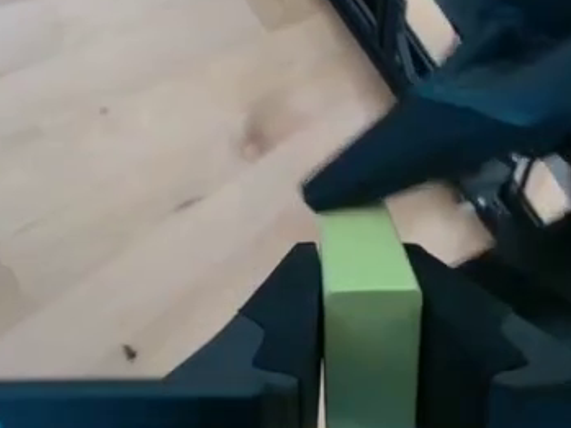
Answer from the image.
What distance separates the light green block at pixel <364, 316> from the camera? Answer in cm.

The depth is 8 cm.

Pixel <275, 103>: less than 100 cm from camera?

yes

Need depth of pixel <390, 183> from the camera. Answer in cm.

Estimated at 12 cm.

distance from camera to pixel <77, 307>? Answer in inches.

Its depth is about 13 in.

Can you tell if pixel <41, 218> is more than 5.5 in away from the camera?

yes

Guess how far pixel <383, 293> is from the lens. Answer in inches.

The depth is 3 in.

